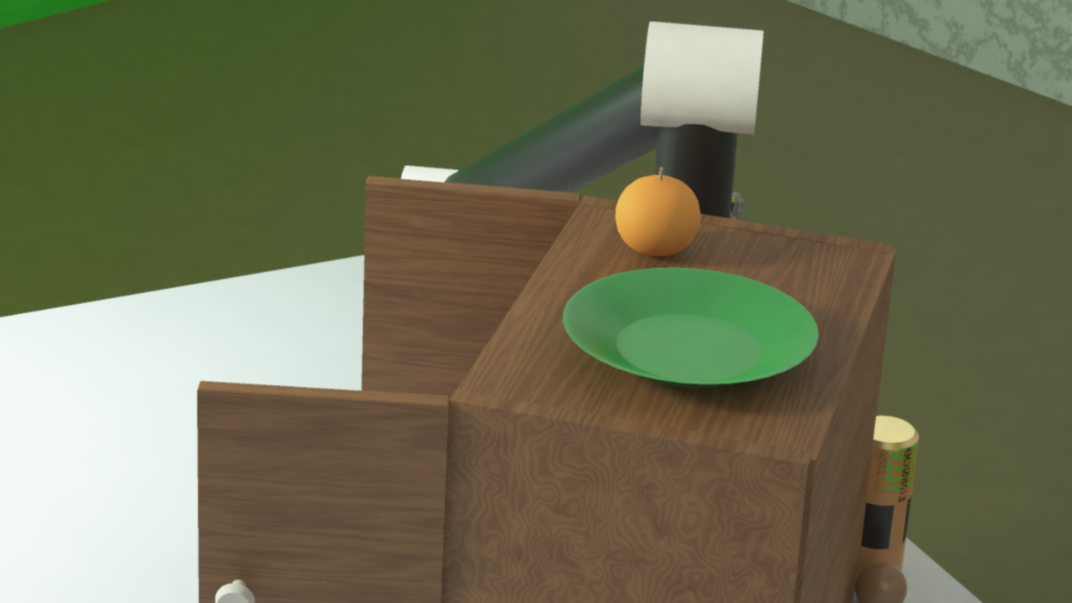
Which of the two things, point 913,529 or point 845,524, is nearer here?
point 845,524

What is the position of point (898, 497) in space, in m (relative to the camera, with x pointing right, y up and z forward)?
(0.299, -0.162, 2.232)

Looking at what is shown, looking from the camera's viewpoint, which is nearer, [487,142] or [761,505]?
[761,505]

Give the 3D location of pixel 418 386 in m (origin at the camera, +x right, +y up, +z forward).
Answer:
(-0.099, -0.071, 2.262)

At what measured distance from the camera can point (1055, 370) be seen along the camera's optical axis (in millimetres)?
4205

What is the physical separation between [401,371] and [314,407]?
0.40 metres

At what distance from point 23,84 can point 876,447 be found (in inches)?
123.48

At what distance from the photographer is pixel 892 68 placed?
17.510ft

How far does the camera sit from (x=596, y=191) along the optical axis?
4733mm

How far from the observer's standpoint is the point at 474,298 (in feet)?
7.29

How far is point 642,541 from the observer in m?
1.87

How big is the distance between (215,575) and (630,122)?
55.7 centimetres

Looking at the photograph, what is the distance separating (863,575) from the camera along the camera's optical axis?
2.21 m

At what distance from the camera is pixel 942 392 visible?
412.2cm

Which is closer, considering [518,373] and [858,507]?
[518,373]

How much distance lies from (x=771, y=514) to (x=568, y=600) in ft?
0.56

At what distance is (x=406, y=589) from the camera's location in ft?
6.31

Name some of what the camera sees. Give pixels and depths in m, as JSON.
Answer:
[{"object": "ball", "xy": [881, 584], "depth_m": 2.201}]
